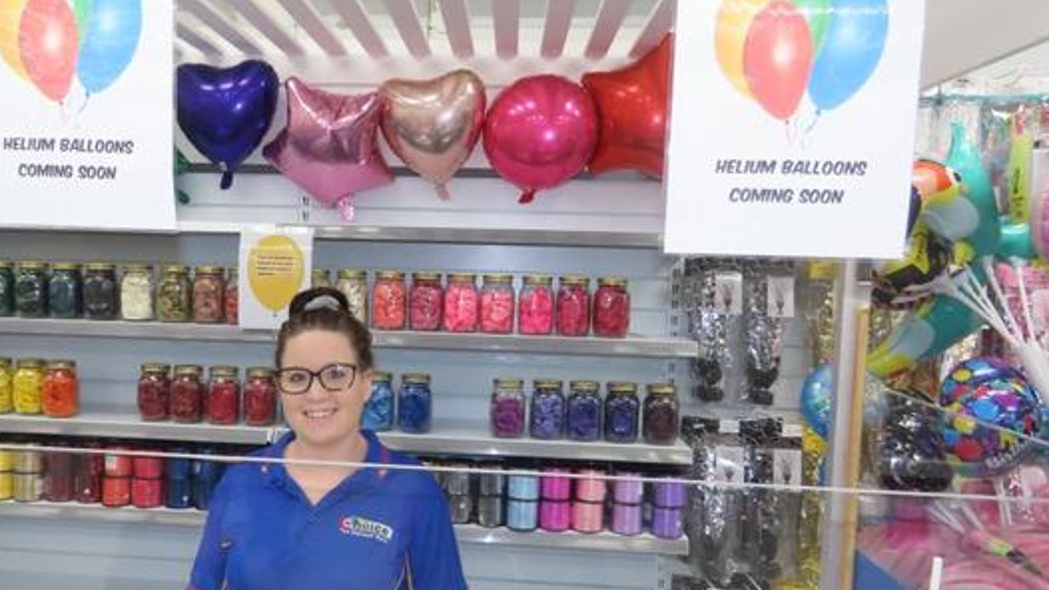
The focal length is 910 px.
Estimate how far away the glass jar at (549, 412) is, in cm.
286.3
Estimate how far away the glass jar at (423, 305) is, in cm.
285.9
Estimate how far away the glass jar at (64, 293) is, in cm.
301.4
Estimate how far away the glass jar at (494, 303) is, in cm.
283.2
